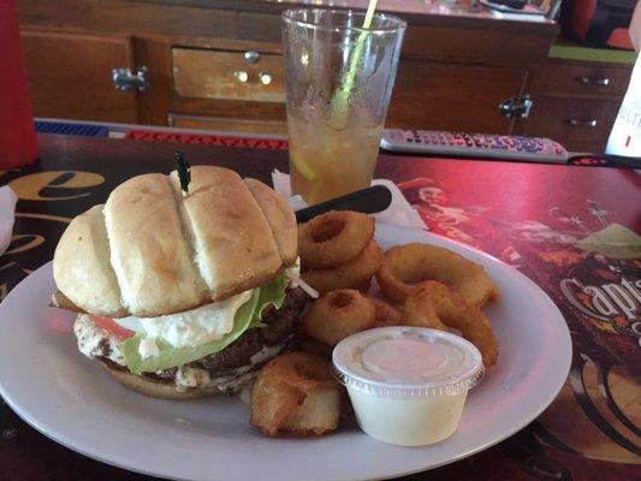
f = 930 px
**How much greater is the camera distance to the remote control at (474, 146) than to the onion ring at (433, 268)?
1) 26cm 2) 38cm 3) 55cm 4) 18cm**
1

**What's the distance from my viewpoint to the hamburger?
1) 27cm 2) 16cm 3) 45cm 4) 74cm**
3

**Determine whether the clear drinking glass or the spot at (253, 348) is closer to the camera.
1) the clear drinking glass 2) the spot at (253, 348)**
2

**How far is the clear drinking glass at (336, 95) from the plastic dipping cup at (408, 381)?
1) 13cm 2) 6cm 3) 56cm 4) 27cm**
4

